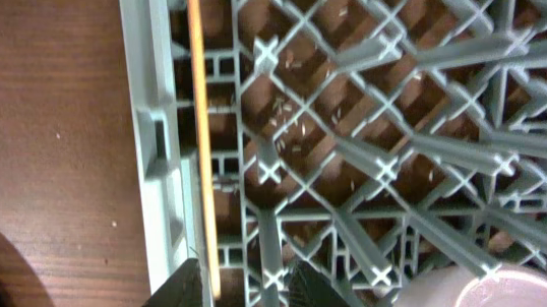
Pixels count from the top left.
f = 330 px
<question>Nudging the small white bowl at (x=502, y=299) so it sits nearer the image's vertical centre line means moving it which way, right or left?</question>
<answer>left</answer>
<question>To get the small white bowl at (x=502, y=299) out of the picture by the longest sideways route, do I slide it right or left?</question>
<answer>left</answer>
